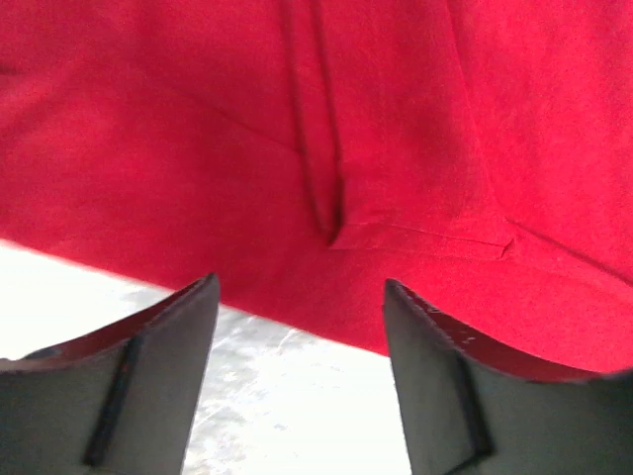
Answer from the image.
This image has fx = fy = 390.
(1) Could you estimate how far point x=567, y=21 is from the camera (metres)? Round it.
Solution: Close to 0.18 metres.
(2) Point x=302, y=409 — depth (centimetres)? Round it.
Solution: 25 centimetres, roughly.
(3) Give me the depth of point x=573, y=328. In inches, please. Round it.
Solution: 11 inches, roughly.
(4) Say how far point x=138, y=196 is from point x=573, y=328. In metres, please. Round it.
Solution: Approximately 0.30 metres.
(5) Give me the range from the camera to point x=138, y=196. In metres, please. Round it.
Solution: 0.17 metres, roughly.
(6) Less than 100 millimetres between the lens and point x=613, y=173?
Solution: no
